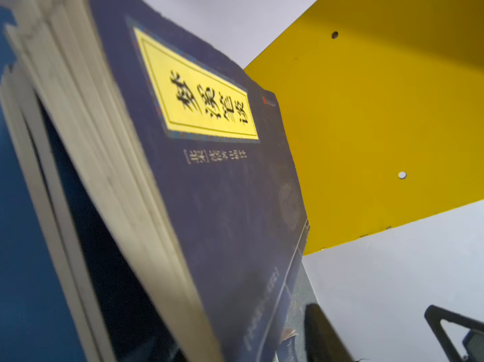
Question: How far are the fingers' ends from the book @ [171, 134]?
(A) 0.02 metres (B) 0.08 metres (C) 0.04 metres (D) 0.05 metres
Answer: B

Question: What is the forward (approach-axis) distance from the jaw tips to the top yellow label?
(A) 0.02 metres (B) 0.04 metres (C) 0.08 metres (D) 0.15 metres
Answer: B

Question: Give me the in-plane correction for aiming the gripper at the top yellow label.
(A) left 0.02 metres, then down 0.07 metres (B) right 0.02 metres, then up 0.07 metres (C) left 0.02 metres, then up 0.07 metres (D) right 0.02 metres, then down 0.07 metres
Answer: C

